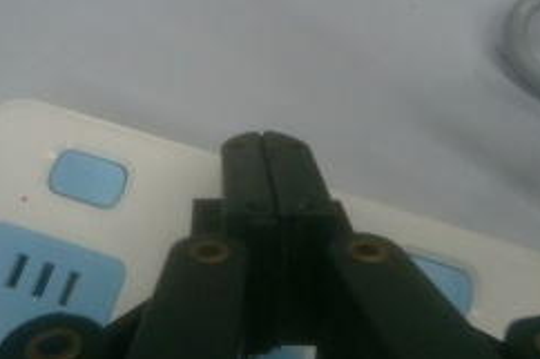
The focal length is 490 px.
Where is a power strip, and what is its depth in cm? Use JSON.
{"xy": [59, 219], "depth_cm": 11.3}
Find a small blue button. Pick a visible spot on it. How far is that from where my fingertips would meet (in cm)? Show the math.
Where the fingertips would meet: pixel (256, 168), depth: about 11.2 cm
Small blue button: pixel (88, 179), depth: about 11.6 cm
Ahead = object depth - fingertip depth = 11.6 - 11.2 = 0.4 cm
Right of the fingertips: about -4.0 cm
Down from the fingertips: about 0.3 cm
Total distance = sqrt(ahead^2 + right^2 + down^2) = sqrt(0.4^2 + (-4.0)^2 + 0.3^2) = 4.0 cm
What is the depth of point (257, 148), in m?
0.105
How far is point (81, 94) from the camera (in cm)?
15.6
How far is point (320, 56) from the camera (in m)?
0.164
